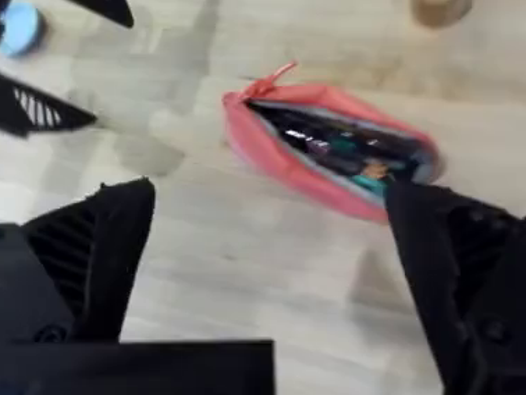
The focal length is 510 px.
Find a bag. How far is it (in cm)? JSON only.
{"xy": [311, 135], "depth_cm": 52.1}
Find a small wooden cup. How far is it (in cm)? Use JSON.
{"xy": [437, 7], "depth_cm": 52.4}
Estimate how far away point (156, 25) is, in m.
0.668
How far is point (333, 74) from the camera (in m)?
0.582
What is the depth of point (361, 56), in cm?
57.9
